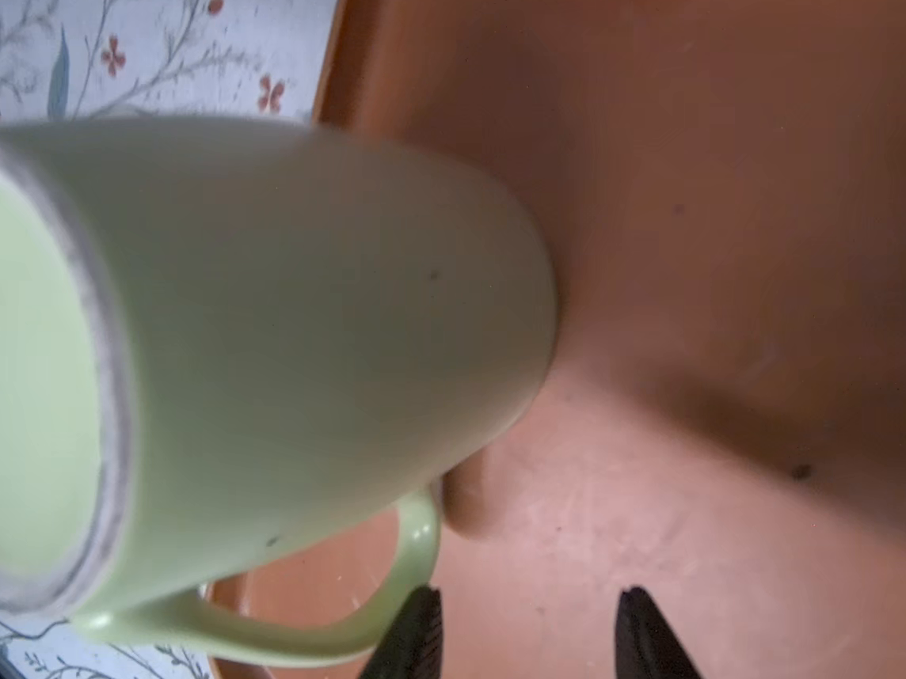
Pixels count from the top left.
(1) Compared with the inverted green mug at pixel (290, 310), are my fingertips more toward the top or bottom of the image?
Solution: The fingertips are closer to the bottom edge than the inverted green mug at pixel (290, 310).
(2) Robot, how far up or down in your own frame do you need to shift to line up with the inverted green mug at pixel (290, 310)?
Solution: Move 0.056 meters up.
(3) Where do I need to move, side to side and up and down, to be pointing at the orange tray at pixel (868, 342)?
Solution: 0.077 meters right and 0.029 meters up.
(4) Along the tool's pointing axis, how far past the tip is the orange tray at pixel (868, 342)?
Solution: Around 0.041 meters forward.
